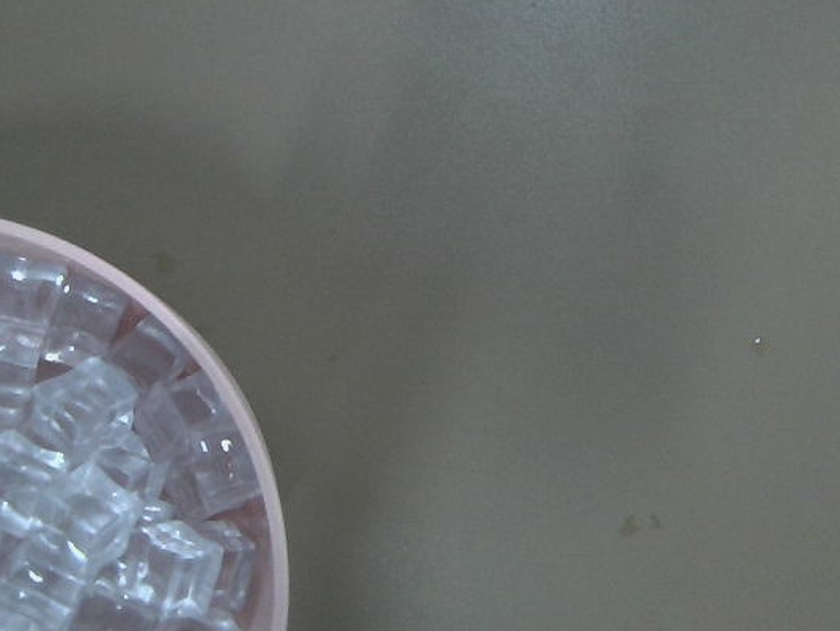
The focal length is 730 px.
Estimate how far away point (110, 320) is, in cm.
24.1
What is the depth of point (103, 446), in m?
0.23
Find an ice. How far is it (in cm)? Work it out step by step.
Position in the image: (90, 306)
Edge pixels: (54, 313), (111, 338)
Apparent span = √((111 - 54)² + (338 - 313)²) = 62 px
Actual span ≈ 2.0 cm
Depth = focal length · actual span / apparent span = 730 · 2.0 / 62 = 23.5 cm
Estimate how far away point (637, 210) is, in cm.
29.1
